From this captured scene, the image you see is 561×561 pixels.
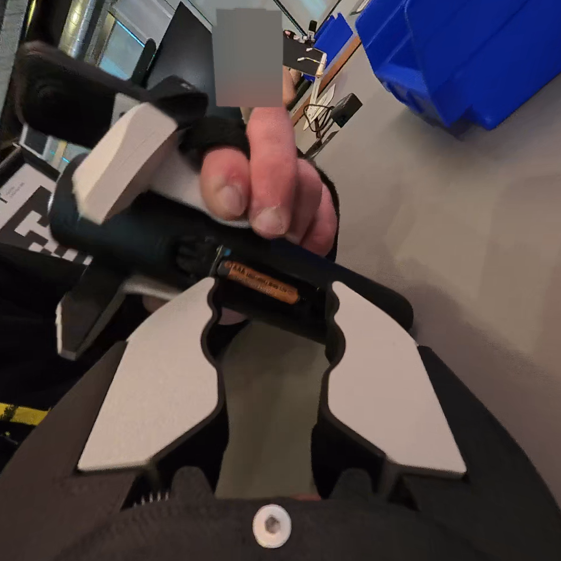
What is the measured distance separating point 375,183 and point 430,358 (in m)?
0.278

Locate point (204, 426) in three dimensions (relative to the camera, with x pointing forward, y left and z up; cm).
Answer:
(6.6, 1.7, -3.2)

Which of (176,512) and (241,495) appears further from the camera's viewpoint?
(241,495)

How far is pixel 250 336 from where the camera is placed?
0.350 meters

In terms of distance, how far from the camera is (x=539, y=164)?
0.606 feet

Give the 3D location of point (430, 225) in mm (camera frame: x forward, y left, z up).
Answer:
(225, -103, 36)

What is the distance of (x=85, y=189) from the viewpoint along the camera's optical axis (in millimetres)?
88

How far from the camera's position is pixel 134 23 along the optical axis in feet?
13.282

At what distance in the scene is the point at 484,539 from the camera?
0.049m

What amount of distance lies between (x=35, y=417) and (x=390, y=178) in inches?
14.68

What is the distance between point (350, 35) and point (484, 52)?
1.837 m

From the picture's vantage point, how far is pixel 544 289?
138 mm

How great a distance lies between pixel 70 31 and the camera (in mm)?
3744

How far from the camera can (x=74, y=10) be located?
3.629 meters

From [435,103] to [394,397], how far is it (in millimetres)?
218

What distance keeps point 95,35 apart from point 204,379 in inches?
210.10

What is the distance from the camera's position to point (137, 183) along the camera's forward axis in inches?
4.12

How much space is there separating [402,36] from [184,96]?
0.330 metres

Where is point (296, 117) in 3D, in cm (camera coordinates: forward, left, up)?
(170.9, -7.8, 82.1)
